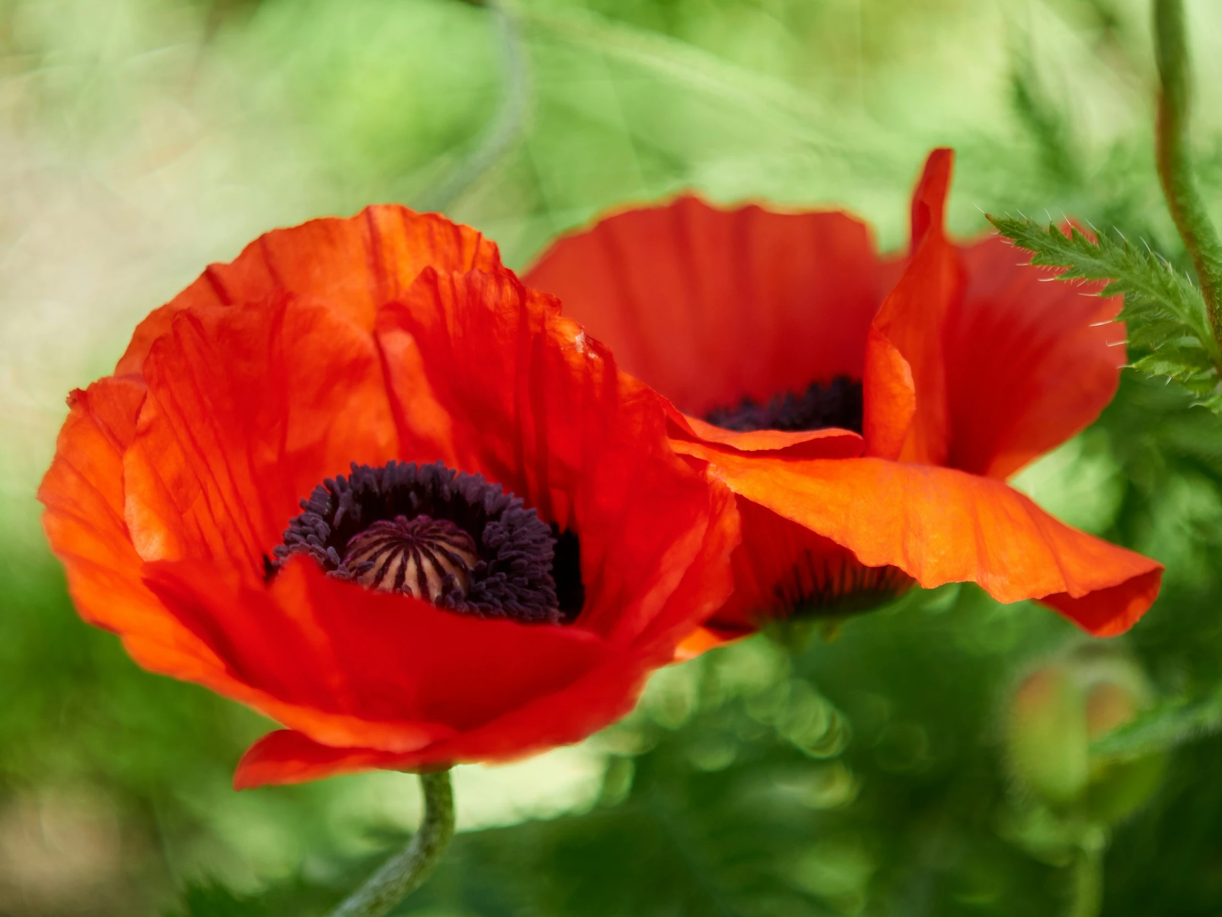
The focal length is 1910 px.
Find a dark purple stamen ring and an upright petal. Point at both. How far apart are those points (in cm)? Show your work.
Dark purple stamen ring: pixel (439, 542), depth ~ 33.7 cm
Upright petal: pixel (327, 267), depth ~ 33.5 cm
Difference across the image ~ 5.2 cm
Depth difference = 33.7 - 33.5 = 0.2 cm
Straight-line distance = sqrt(difference across the image**2 + depth difference**2) = sqrt(5.2**2 + 0.2**2) = 5.2 cm
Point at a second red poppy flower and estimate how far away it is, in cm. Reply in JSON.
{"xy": [863, 400], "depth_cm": 36.3}
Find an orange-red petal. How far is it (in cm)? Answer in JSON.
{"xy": [951, 531], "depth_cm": 29.3}
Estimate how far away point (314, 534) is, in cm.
32.9
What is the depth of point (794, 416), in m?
0.382
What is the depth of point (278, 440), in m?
0.331
